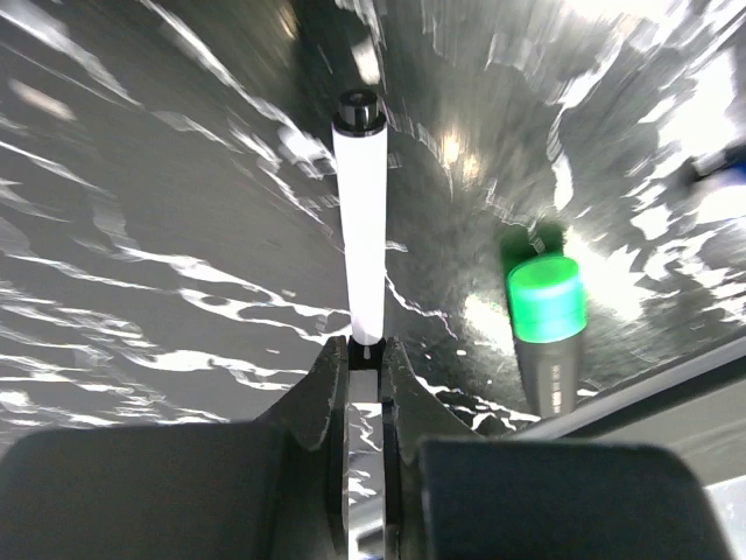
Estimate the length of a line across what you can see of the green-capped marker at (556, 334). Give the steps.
True size ≈ 2.5 cm
Opposite edges: (515, 340), (582, 331)
Size in the image = √((582 - 515)² + (340 - 331)²) = 68 px
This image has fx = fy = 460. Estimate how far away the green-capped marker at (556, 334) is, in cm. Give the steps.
Distance from the camera = focal length × true size / size in the image = 460 × 2.5 / 68 = 16.9 cm
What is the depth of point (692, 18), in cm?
11.1
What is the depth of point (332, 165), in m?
0.139
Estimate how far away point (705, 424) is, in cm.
25.7
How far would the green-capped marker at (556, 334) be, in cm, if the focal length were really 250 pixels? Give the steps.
Distance from the camera = focal length × true size / size in the image = 250 × 2.5 / 68 = 9.2 cm
